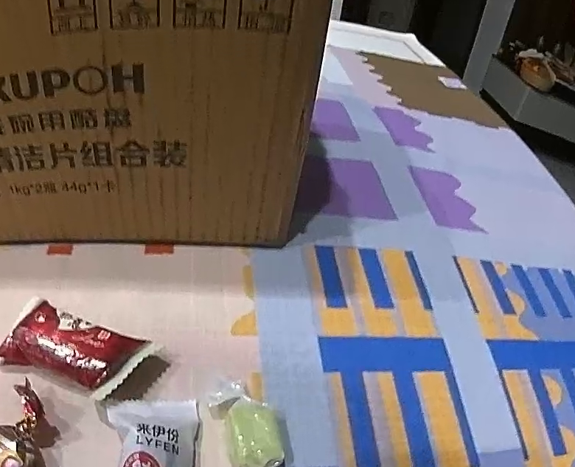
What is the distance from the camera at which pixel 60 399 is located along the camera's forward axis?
14.8 cm

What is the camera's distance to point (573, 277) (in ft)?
0.857

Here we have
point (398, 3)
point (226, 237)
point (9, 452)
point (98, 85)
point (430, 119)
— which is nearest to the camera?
point (9, 452)

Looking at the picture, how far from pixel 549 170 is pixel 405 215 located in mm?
2326

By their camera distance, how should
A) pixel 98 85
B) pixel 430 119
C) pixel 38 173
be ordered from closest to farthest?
pixel 98 85 < pixel 38 173 < pixel 430 119

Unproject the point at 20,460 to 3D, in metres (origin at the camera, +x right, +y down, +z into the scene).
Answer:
(-0.086, 0.069, 0.114)

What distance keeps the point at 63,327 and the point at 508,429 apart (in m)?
0.190

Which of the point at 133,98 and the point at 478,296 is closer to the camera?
the point at 133,98

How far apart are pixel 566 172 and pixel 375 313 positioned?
2.549 metres

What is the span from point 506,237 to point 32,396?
277 millimetres

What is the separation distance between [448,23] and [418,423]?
125.20 inches

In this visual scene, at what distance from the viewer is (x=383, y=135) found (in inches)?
13.43

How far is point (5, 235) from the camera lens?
0.198 meters

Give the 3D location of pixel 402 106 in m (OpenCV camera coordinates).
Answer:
(0.104, -0.119, 0.394)

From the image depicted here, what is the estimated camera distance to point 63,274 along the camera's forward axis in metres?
0.195

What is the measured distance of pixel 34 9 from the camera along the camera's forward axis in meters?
0.127

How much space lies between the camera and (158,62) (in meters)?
0.151

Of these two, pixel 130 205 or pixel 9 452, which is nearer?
pixel 9 452

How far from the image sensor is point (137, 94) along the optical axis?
0.159m

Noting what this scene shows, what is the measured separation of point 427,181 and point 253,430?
0.711ft

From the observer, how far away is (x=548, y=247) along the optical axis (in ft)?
0.914

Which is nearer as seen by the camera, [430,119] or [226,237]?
[226,237]

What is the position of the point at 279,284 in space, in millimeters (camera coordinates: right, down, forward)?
(-4, 23, 209)
